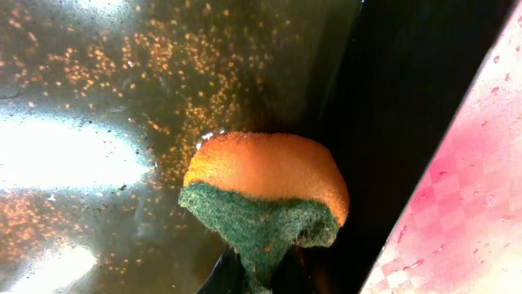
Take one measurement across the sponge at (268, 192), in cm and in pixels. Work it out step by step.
Physical span ≈ 4.1 cm
Endpoints: (219, 233), (324, 147)
Apparent span = √((324 - 219)² + (233 - 147)²) = 136 px
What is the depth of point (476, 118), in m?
0.107
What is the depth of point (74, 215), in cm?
9.2
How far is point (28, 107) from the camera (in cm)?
7.5
